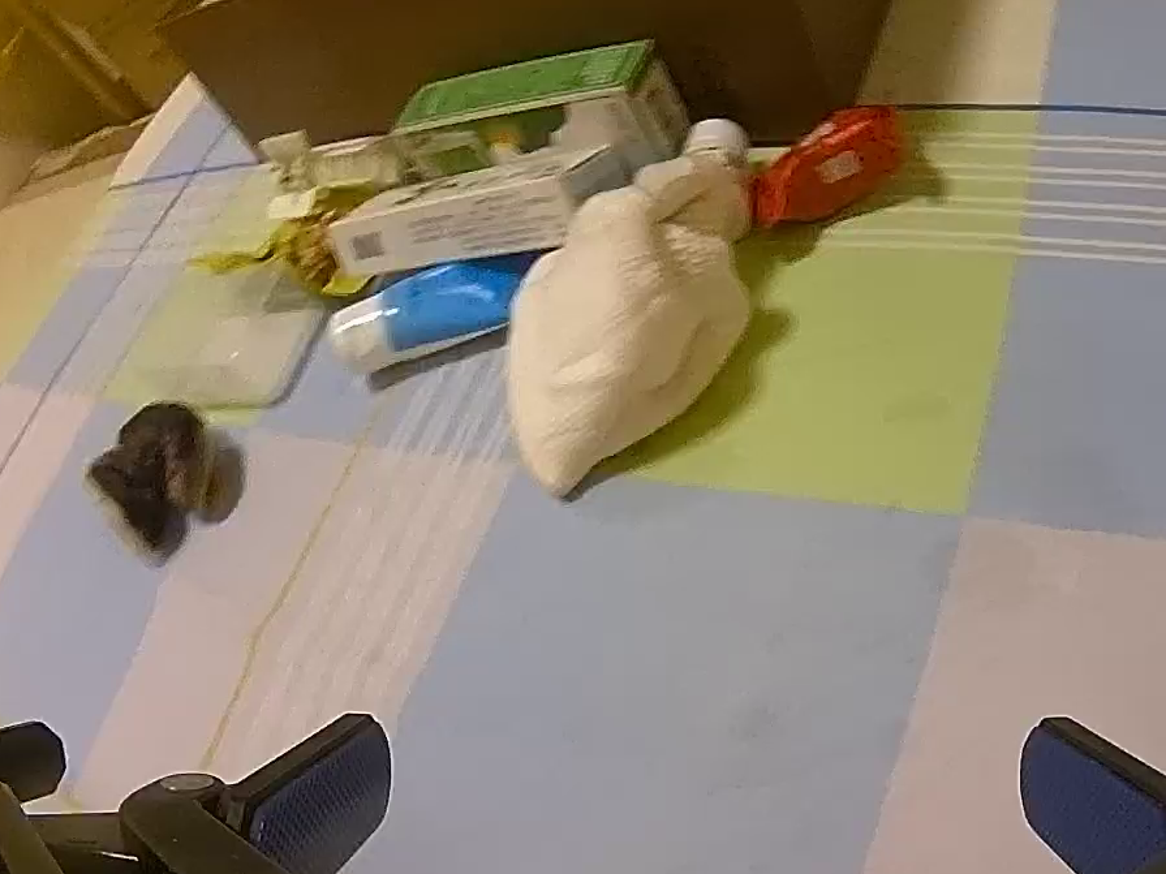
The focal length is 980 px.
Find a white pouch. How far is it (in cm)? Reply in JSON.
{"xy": [624, 328], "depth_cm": 27.7}
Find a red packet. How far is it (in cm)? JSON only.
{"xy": [826, 166], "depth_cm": 31.4}
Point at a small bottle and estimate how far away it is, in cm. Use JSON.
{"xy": [718, 140], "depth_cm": 33.9}
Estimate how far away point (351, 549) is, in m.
0.326
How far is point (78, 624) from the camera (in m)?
0.360
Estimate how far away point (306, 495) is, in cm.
34.9
